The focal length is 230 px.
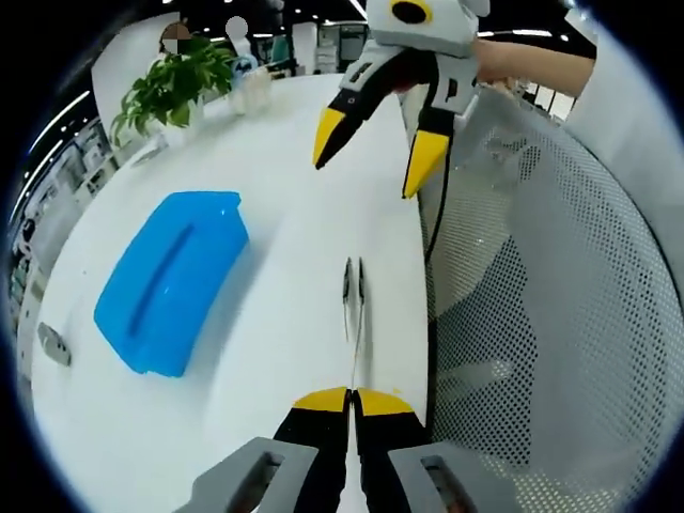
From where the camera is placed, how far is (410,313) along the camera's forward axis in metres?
0.171

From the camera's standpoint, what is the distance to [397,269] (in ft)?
0.632

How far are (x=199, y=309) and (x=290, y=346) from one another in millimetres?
83

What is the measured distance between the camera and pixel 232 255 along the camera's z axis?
18.7 centimetres

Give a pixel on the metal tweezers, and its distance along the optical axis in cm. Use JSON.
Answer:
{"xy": [360, 286], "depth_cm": 18.1}

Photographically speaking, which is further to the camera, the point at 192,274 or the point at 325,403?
the point at 192,274

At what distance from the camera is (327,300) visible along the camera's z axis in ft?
0.578

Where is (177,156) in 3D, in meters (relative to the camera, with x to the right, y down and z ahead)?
(-0.440, -0.303, 0.372)

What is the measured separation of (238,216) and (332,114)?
120mm

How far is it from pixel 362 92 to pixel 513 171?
6.39 inches

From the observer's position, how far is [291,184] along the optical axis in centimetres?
26.2

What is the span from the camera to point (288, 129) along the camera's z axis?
1.236ft

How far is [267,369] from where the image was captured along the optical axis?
0.146m

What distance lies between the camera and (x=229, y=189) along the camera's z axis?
263mm

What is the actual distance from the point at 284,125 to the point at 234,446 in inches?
21.26

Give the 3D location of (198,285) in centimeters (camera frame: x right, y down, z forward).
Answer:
(-12.2, 0.6, 14.6)

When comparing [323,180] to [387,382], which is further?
[323,180]

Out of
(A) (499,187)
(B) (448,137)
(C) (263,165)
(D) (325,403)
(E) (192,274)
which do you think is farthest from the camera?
(C) (263,165)
